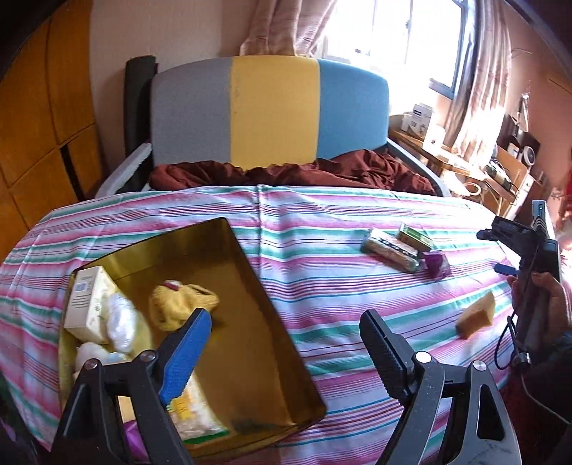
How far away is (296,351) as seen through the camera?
177mm

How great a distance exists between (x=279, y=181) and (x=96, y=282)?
1.354 feet

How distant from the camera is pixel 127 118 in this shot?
713 mm

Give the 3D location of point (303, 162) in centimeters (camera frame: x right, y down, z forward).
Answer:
(8.5, -39.7, 94.4)

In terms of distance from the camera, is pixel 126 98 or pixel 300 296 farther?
pixel 126 98

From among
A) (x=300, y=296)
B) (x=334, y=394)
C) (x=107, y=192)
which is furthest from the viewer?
(x=107, y=192)

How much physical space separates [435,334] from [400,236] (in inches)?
7.44

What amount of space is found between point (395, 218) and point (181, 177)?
527 mm

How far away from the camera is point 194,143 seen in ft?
2.680

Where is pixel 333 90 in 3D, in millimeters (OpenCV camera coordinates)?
(212, -701, 763)

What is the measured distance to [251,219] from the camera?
1.255ft

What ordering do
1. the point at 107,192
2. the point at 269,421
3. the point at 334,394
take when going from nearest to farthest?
the point at 269,421 < the point at 334,394 < the point at 107,192

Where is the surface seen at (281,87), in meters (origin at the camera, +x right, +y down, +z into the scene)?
(-0.012, -0.681, 0.736)

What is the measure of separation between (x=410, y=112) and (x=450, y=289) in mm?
1330

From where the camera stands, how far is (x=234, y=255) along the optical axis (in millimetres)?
311

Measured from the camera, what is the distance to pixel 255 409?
7.09 inches

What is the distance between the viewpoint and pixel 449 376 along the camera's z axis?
0.177ft

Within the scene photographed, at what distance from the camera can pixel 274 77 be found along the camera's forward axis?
0.709m

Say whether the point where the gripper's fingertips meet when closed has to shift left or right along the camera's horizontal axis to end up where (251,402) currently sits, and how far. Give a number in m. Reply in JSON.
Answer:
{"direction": "left", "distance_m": 0.034}

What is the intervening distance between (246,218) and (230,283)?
139 mm

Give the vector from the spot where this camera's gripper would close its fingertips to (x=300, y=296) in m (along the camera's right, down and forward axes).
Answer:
(0.021, 0.026, 0.154)

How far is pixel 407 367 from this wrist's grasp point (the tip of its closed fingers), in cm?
8.2

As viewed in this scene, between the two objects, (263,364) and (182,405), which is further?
(263,364)

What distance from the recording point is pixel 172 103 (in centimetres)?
69.8

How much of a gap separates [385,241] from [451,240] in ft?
0.749

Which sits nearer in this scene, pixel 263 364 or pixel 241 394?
pixel 241 394

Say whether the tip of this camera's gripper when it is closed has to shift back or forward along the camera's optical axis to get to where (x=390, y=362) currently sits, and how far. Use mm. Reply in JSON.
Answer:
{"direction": "back", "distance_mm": 61}
